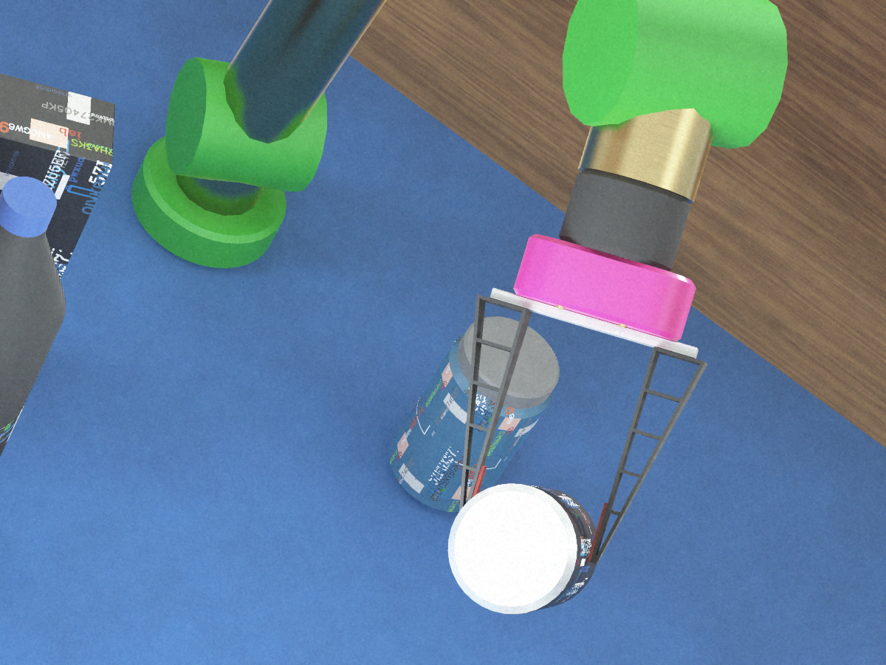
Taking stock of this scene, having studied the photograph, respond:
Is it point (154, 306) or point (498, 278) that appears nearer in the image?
point (154, 306)

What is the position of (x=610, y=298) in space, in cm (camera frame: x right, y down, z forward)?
(8.7, -1.8, 137.8)

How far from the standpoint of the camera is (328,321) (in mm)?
1914

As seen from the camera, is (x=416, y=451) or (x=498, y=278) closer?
(x=416, y=451)

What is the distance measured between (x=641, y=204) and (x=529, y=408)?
1.350 feet

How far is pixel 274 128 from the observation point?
182.0 cm

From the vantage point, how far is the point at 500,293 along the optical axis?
1.408 metres

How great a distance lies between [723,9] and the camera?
4.540ft

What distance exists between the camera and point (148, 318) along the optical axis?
1.845 metres

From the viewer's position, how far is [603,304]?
1378mm

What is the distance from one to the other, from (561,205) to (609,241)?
2.882 ft

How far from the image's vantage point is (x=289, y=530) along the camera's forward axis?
69.76 inches

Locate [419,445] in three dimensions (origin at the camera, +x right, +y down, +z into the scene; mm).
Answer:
(-16, 77, 1805)

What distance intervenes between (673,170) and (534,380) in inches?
15.99

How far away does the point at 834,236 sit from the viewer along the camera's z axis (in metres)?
2.138

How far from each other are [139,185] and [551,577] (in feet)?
2.167

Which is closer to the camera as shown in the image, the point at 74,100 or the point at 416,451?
the point at 74,100
